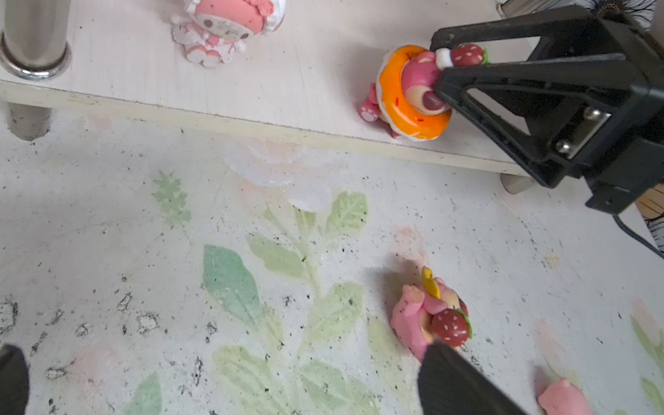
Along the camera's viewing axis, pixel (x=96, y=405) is 18.8 centimetres out.
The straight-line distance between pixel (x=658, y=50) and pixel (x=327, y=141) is 16.8 centimetres.
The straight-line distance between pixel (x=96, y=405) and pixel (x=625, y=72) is 28.7 centimetres.
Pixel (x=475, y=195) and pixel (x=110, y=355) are 36.0 centimetres apart.
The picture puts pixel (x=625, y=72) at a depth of 22.1 centimetres.
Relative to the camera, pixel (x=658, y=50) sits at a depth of 24.5 centimetres.
